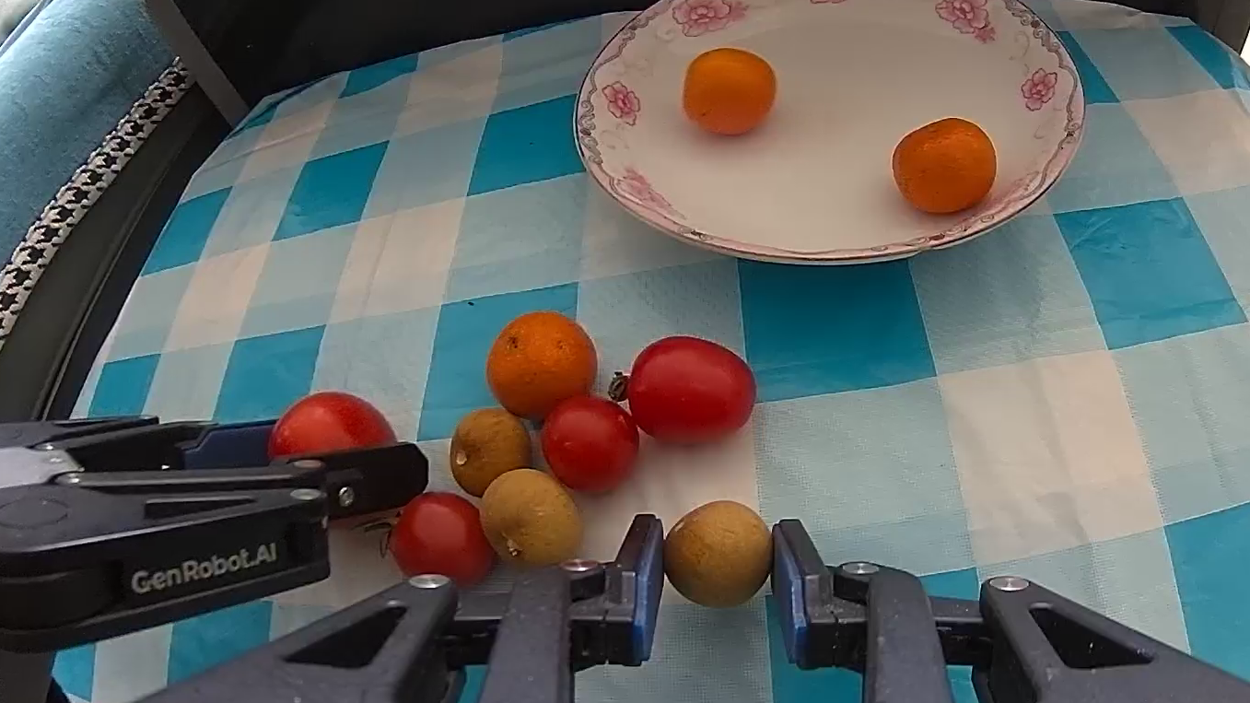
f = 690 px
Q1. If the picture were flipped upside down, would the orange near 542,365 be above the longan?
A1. no

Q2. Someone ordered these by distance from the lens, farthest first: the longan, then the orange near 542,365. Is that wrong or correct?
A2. wrong

